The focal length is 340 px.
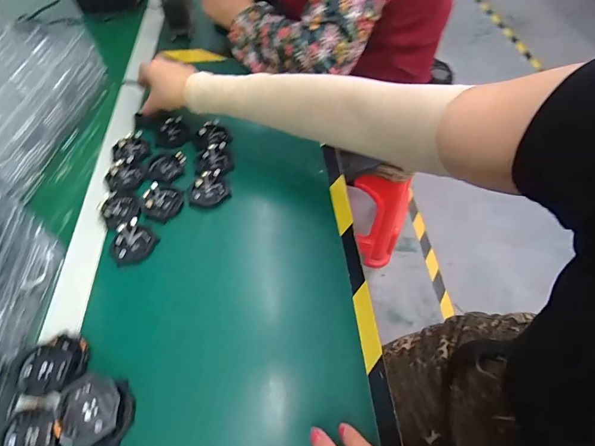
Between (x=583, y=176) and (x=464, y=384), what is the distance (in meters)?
0.268

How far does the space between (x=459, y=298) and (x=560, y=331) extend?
32.95 inches

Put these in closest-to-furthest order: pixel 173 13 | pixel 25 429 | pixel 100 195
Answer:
1. pixel 25 429
2. pixel 100 195
3. pixel 173 13

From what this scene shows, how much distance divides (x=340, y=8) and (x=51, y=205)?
1.627ft

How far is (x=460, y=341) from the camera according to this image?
492 mm

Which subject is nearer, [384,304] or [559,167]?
[559,167]

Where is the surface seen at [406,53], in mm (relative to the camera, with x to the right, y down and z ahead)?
(194, -308, 641)

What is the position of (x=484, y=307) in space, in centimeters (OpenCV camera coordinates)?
(61.5, 28.1, 121.1)

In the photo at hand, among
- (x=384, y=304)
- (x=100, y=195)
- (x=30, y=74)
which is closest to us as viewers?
(x=100, y=195)

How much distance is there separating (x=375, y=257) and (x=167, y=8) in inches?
38.13

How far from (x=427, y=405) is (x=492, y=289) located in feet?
2.932

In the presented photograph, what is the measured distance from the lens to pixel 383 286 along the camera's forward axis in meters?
1.233

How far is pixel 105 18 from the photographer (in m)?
0.773

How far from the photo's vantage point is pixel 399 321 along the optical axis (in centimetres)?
114.9

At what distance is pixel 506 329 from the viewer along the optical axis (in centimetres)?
48.3

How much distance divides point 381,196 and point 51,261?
0.846 meters

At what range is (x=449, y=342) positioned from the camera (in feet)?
1.639

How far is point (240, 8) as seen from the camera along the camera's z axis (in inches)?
24.14

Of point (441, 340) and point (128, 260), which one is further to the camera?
point (441, 340)

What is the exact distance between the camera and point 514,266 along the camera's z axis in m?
1.223

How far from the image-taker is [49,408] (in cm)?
28.4

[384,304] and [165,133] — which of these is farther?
[384,304]

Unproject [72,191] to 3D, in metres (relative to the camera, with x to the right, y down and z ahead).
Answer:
(-0.358, -0.051, 0.501)
